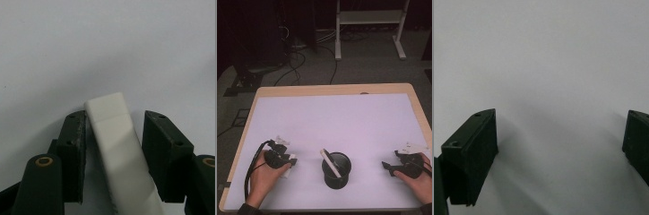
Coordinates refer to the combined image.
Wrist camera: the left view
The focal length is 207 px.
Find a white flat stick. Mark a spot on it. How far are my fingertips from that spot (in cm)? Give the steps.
Where the fingertips would meet: pixel (114, 127), depth ≈ 11.4 cm
White flat stick: pixel (119, 157), depth ≈ 8.1 cm
Ahead = object depth − fingertip depth = 8.1 − 11.4 = -3.3 cm
Right of the fingertips ≈ -0.1 cm
Down from the fingertips ≈ 0.9 cm
Distance = √(ahead² + right² + down²) = √((-3.3)² + (-0.1)² + 0.9²) = 3.4 cm
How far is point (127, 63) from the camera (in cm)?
13.0
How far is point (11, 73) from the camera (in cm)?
12.2
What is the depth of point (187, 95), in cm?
12.8
